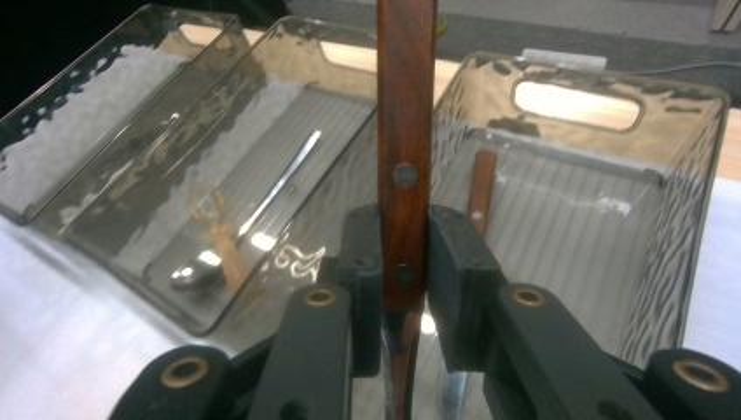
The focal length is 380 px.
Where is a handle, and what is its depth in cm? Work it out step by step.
Pixel: (404, 132)
Endpoints: (378, 157), (430, 157)
Apparent span = 430 - 378 = 52 px
Physical span ≈ 1.2 cm
Distance from the camera = focal length * physical span / apparent span = 380 * 1.2 / 52 = 8.8 cm
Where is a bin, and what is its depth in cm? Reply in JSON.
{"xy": [691, 217], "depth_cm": 19.0}
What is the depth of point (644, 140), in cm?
26.4
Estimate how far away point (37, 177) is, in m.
0.40
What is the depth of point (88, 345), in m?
0.30
